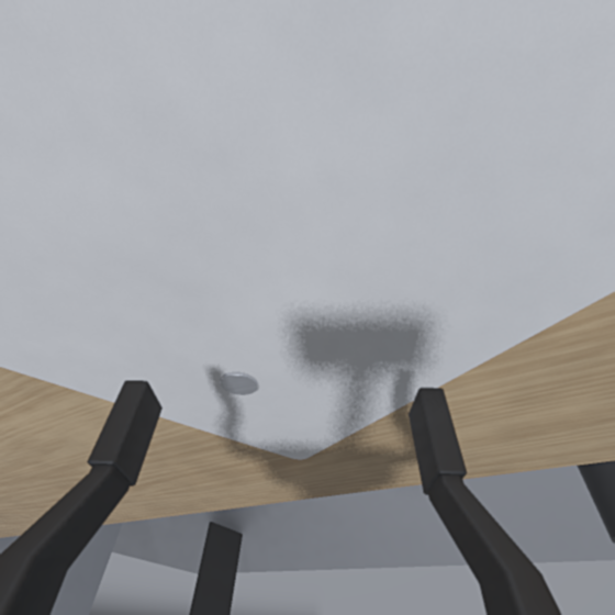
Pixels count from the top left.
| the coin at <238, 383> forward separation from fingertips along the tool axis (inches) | 2 |
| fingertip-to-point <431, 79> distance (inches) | 4 |
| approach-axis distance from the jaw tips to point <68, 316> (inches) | 2 |
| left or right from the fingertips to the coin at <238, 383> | left |
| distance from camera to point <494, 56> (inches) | 4 |
